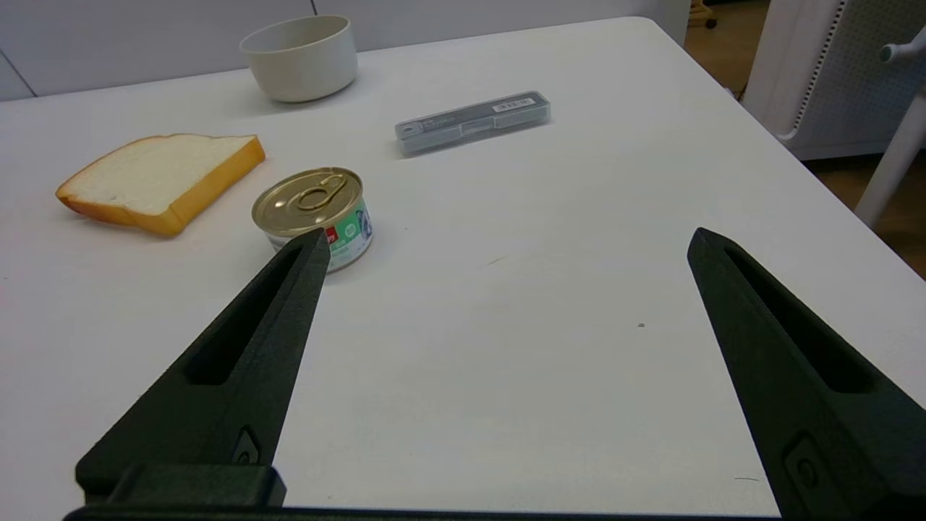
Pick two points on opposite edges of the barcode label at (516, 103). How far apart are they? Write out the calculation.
Actual size ~ 3.6 cm
Edge pixels: (492, 109), (534, 100)
Size in the image = sqrt((534 - 492)**2 + (109 - 100)**2) = 43 px
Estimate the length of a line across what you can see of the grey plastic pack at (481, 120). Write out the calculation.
Actual size ~ 12.5 cm
Edge pixels: (398, 140), (549, 104)
Size in the image = sqrt((549 - 398)**2 + (140 - 104)**2) = 155 px
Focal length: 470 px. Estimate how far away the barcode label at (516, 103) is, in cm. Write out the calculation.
Depth = focal length * actual size / size in the image = 470 * 3.6 / 43 = 39.3 cm
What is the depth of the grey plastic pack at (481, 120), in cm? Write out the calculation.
Depth = focal length * actual size / size in the image = 470 * 12.5 / 155 = 37.9 cm
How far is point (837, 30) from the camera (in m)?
1.146
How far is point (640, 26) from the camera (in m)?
0.555
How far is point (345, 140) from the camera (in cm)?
41.6
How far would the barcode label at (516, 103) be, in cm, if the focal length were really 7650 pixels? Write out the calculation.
Depth = focal length * actual size / size in the image = 7650 * 3.6 / 43 = 640.5 cm
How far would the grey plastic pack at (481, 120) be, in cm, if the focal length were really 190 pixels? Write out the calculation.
Depth = focal length * actual size / size in the image = 190 * 12.5 / 155 = 15.3 cm
